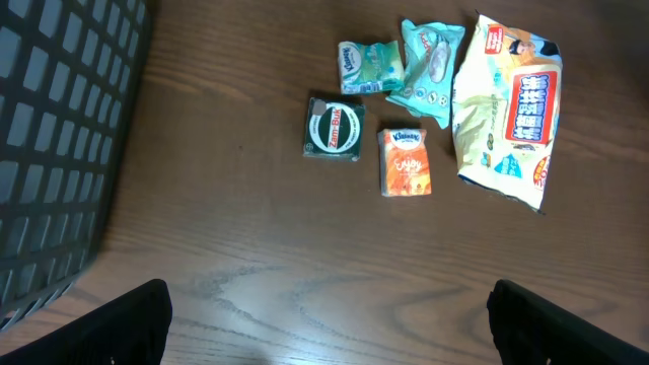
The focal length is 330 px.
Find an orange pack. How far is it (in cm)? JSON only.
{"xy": [404, 156], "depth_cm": 35.6}
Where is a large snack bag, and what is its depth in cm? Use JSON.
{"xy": [508, 79], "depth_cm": 37.7}
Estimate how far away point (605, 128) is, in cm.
41.9
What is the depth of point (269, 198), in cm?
37.4
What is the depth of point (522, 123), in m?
0.36
